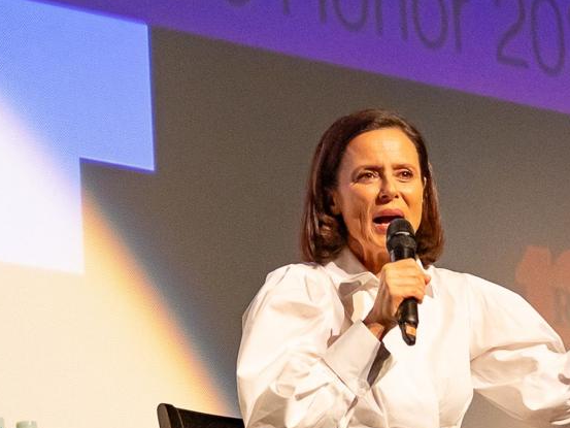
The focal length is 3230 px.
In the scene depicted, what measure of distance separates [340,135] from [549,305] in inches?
70.0

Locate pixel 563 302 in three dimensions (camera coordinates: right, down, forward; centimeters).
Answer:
(67, 21, 780)

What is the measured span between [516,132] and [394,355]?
7.30 ft

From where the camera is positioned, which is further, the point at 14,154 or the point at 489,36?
the point at 489,36

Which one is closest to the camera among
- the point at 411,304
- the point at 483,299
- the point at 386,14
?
the point at 411,304

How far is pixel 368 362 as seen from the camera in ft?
17.2

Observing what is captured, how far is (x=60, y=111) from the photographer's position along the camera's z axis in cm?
637

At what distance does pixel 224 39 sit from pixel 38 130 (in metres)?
0.78

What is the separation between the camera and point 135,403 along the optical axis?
638 cm

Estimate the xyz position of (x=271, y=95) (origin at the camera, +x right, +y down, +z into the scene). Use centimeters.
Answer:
(-3, -26, 706)

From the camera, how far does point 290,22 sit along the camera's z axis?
7.21m

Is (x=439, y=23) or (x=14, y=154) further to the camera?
(x=439, y=23)

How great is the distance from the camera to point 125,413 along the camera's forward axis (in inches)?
249

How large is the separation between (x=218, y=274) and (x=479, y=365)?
0.79m

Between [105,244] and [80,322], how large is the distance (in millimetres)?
196

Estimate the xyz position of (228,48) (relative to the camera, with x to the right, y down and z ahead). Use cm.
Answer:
(-12, -35, 695)

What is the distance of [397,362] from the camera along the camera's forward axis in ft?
18.6

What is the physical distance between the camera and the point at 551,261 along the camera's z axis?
7.81 meters

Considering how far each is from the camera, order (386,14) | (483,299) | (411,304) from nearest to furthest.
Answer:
(411,304), (483,299), (386,14)

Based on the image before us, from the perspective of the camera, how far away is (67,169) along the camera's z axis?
633 cm

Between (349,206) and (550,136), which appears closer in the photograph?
(349,206)

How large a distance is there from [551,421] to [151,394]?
0.87 metres

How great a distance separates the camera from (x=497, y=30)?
7932mm
